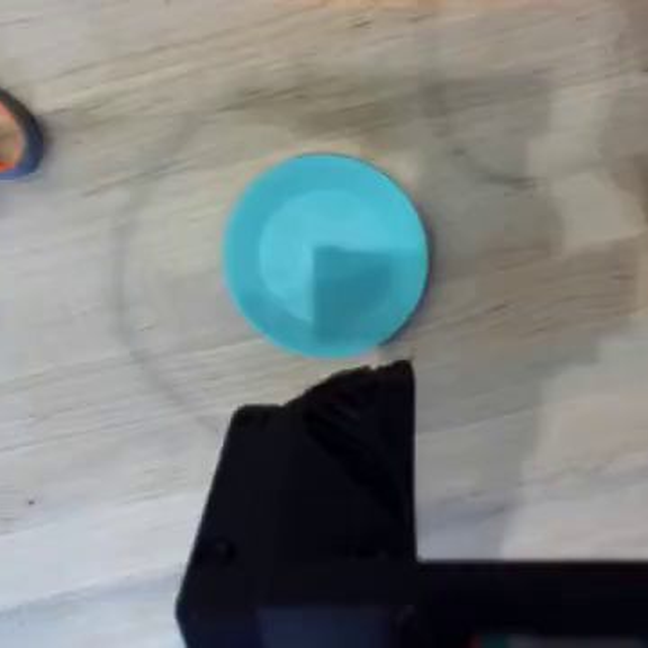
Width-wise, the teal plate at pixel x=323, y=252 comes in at 5 in.
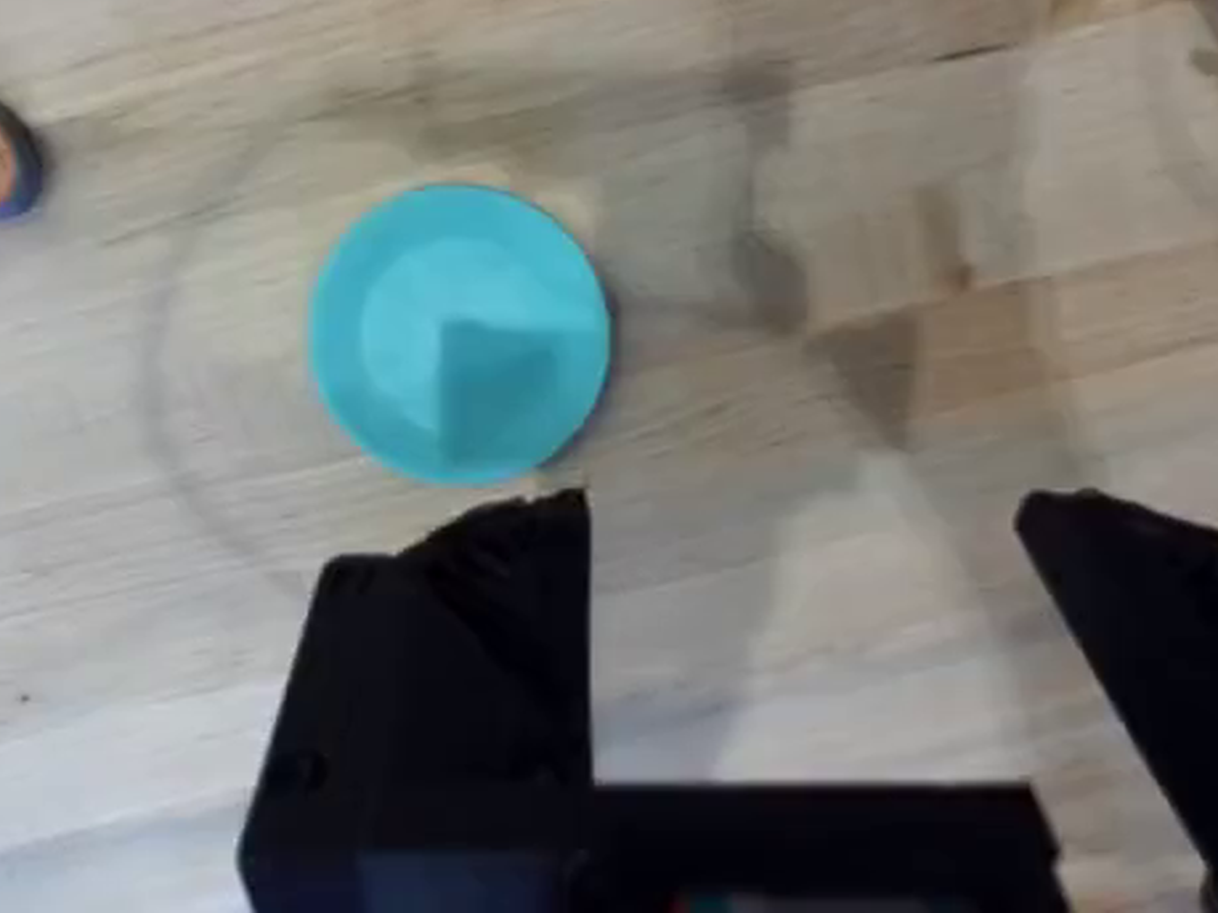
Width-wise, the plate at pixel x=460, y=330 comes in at 5 in.
